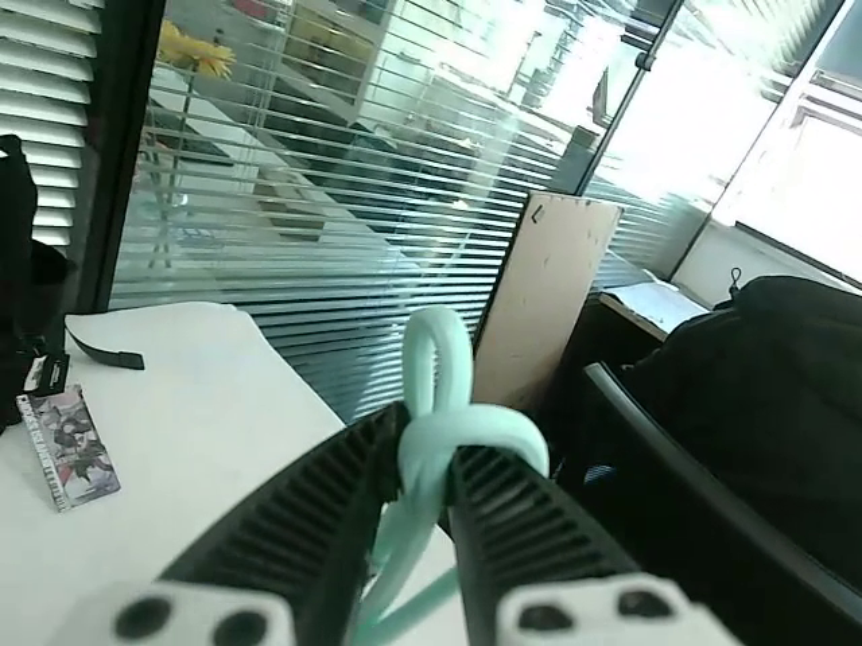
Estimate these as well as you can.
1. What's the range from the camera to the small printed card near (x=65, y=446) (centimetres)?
Roughly 50.6 centimetres.
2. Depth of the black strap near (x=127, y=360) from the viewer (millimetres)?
Roughly 667 millimetres.
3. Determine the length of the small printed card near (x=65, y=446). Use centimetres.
Roughly 9.5 centimetres.
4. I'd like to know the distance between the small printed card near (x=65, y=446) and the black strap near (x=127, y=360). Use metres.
Roughly 0.176 metres.
